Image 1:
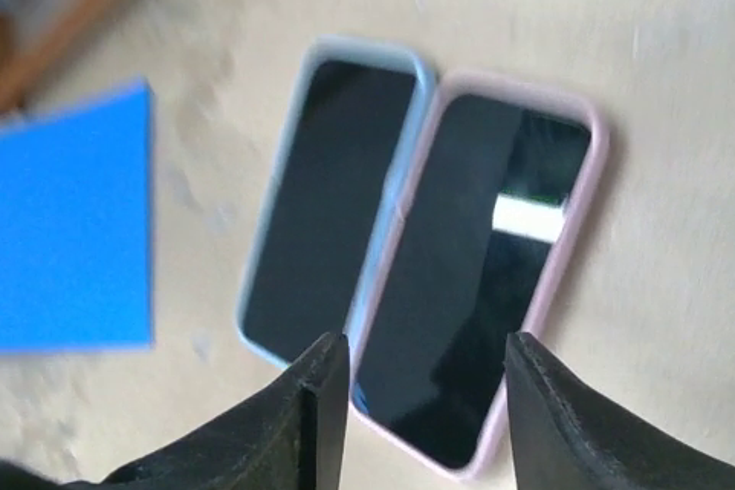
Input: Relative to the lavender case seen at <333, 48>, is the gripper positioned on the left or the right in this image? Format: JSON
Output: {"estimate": "right"}
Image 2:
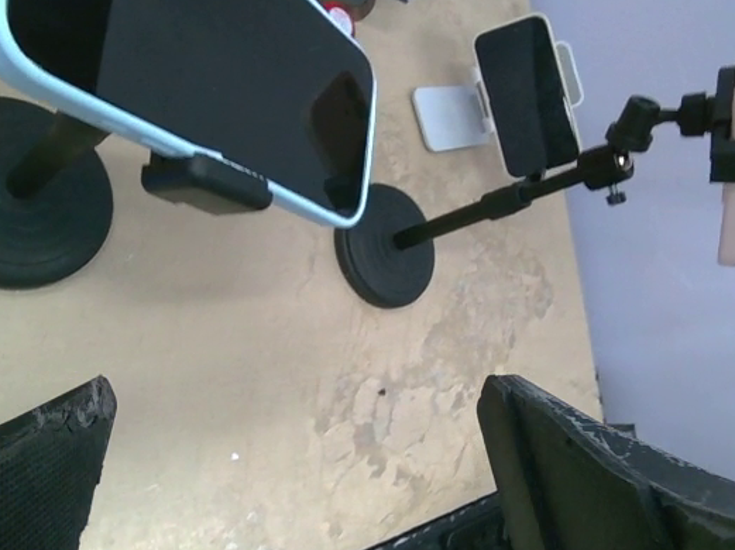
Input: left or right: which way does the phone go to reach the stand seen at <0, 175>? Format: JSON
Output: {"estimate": "left"}
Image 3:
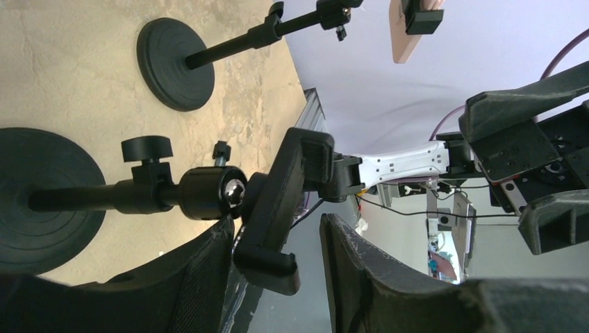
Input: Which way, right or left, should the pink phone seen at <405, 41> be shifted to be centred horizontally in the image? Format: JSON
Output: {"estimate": "left"}
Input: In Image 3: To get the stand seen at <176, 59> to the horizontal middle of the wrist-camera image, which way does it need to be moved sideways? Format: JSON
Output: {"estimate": "right"}
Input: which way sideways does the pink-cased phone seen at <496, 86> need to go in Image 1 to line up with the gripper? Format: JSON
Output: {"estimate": "left"}
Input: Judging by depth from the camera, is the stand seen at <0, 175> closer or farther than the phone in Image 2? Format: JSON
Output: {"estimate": "farther"}
